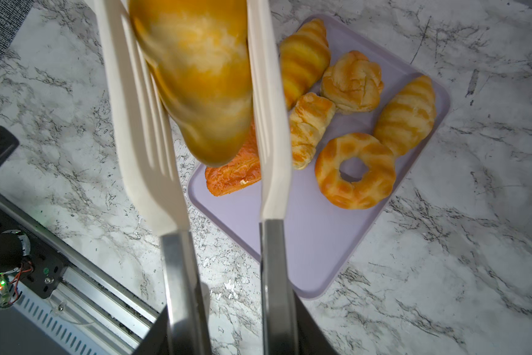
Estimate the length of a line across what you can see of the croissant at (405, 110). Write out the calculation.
Physical size ≈ 6.7 cm
Endpoints: (393, 98), (428, 133)
Size in the image = √((428 - 393)² + (133 - 98)²) = 49 px
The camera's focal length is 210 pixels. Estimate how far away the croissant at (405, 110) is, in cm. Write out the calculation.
Depth = focal length · physical size / size in the image = 210 · 6.7 / 49 = 28.7 cm
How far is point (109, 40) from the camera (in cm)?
6.8
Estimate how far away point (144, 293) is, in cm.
34.9
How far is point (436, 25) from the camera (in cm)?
34.0
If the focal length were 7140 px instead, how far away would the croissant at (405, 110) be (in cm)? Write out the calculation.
Depth = focal length · physical size / size in the image = 7140 · 6.7 / 49 = 976.3 cm
